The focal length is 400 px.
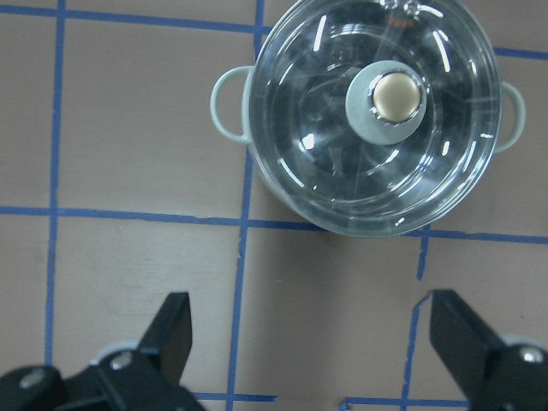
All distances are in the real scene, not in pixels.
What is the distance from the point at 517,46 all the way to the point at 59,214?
0.616 meters

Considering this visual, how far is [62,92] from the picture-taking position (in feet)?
1.594

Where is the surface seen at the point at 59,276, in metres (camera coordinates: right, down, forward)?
(-0.281, 0.092, 0.507)

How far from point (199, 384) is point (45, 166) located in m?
0.341

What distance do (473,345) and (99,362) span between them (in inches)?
3.89

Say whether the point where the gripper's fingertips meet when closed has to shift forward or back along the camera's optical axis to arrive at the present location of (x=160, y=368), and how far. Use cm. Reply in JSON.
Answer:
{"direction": "back", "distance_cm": 5.0}

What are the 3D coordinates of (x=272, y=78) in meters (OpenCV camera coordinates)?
(-0.008, -0.118, 0.377)

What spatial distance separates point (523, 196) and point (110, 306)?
559 mm

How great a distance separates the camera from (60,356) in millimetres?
517

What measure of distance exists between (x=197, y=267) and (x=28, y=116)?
276mm

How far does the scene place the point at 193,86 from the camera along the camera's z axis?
492 mm

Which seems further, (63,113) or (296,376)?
(296,376)

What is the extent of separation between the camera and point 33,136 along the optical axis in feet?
1.604

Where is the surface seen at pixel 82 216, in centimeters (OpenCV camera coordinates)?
(-24.9, 1.5, 50.2)

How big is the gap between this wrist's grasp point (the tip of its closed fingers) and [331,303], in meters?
0.385

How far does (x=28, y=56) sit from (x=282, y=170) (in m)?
0.349

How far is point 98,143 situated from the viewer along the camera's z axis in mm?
494

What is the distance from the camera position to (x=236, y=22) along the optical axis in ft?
1.598

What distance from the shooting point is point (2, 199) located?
0.494 metres

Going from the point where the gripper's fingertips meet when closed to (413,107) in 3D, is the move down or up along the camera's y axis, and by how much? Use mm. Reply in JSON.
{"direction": "up", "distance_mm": 114}

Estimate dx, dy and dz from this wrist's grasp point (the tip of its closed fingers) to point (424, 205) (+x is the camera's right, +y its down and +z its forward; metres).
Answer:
(0.127, -0.038, 0.228)

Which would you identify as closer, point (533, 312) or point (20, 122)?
point (20, 122)

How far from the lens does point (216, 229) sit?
512 millimetres

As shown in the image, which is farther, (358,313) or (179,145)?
(358,313)

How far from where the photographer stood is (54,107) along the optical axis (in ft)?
1.597
